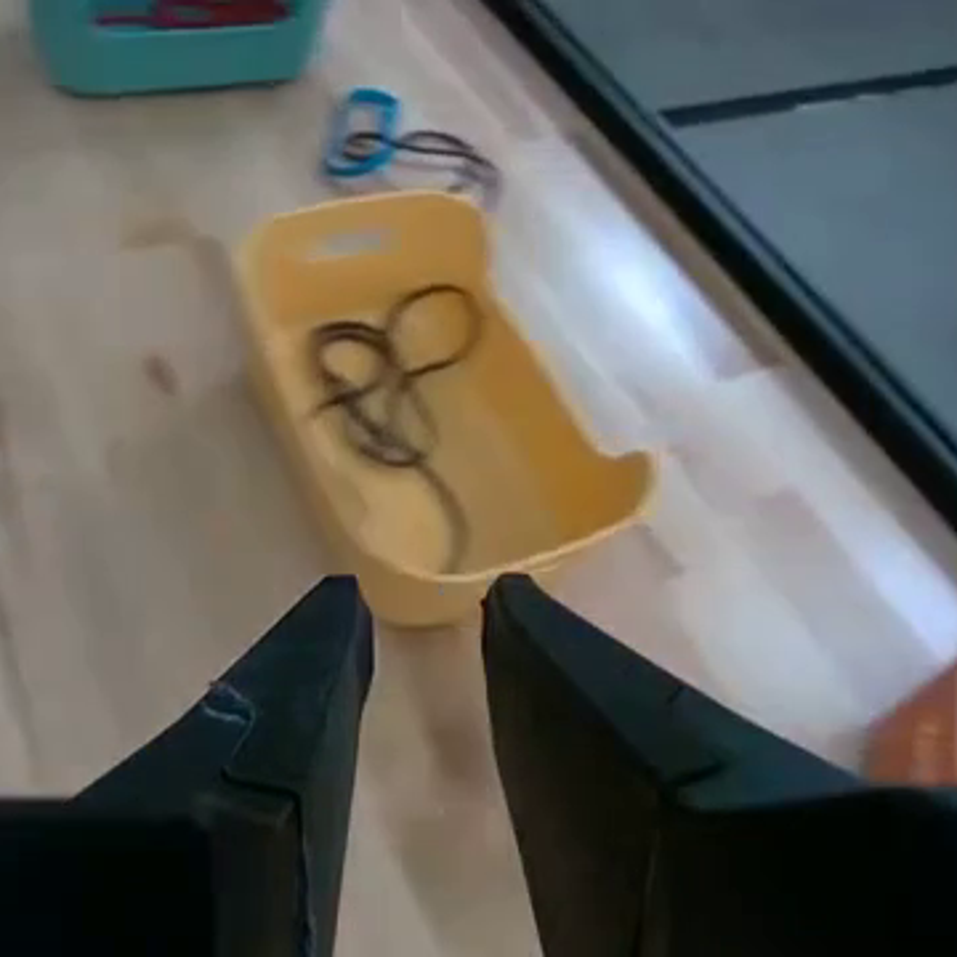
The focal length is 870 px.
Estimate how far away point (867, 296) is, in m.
1.775
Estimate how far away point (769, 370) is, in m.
0.390
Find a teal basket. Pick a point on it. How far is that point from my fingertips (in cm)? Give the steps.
Where the fingertips would meet: pixel (438, 618), depth ≈ 10.9 cm
Teal basket: pixel (107, 62), depth ≈ 40.1 cm
Forward = object depth − fingertip depth = 40.1 − 10.9 = 29.2 cm
Right of the fingertips ≈ -12.5 cm
Down from the fingertips ≈ -20.9 cm
Total distance = √(forward² + right² + down²) = √(29.2² + (-12.5)² + (-20.9)²) = 38.0 cm
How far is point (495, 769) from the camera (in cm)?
27.3
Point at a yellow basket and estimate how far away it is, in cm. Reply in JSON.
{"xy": [338, 256], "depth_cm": 33.2}
